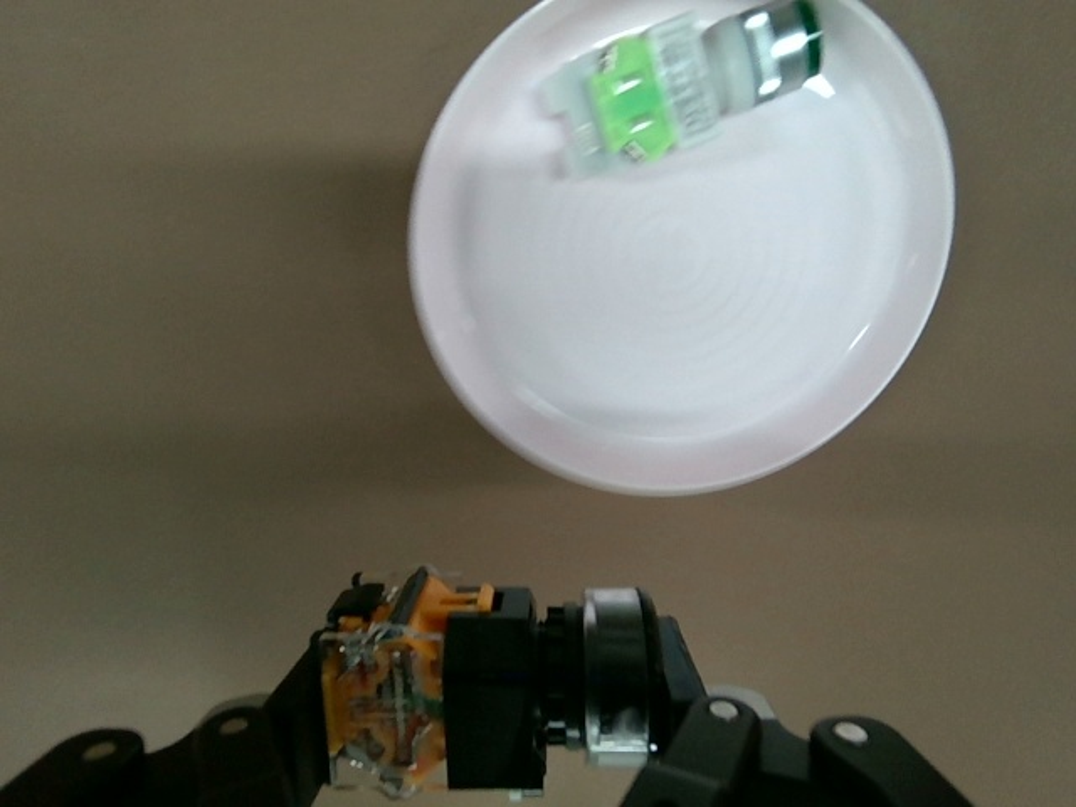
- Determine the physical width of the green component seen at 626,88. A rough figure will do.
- 0.02 meters
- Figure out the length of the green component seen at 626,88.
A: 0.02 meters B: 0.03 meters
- B
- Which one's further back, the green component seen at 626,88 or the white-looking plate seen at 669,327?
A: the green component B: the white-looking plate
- B
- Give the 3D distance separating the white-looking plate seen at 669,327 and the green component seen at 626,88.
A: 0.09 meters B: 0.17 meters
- A
